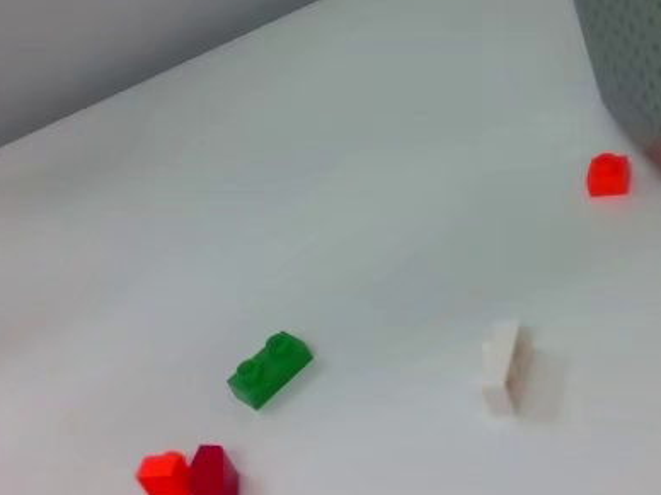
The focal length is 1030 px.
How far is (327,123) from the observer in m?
0.557

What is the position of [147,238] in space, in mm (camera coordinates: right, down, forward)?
(-93, -5, 534)

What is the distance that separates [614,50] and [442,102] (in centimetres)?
14.5

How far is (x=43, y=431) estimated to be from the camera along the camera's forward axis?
0.447 metres

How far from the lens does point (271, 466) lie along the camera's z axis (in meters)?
0.381

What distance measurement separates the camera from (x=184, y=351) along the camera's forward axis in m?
0.451

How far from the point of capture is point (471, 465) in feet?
1.134

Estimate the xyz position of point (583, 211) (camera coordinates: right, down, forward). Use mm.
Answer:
(104, -15, 420)

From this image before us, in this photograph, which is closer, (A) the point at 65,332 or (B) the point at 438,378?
(B) the point at 438,378

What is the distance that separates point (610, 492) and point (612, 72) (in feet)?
0.575

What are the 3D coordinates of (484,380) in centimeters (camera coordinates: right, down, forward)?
(5.2, 4.5, 35.2)

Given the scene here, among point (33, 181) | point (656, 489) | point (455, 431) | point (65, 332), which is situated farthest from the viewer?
point (33, 181)

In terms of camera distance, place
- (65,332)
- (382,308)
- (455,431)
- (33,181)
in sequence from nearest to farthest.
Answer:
(455,431) → (382,308) → (65,332) → (33,181)

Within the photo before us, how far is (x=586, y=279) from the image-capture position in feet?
1.281

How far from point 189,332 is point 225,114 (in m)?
0.188

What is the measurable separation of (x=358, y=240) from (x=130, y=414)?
122 millimetres

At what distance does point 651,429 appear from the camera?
12.94 inches

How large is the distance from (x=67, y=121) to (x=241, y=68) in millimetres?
125

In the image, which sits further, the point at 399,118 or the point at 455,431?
the point at 399,118

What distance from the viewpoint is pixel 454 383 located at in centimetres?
37.6

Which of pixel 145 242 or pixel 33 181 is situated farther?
pixel 33 181

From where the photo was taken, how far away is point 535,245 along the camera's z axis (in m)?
0.416

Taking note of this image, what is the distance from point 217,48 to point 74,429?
13.65 inches
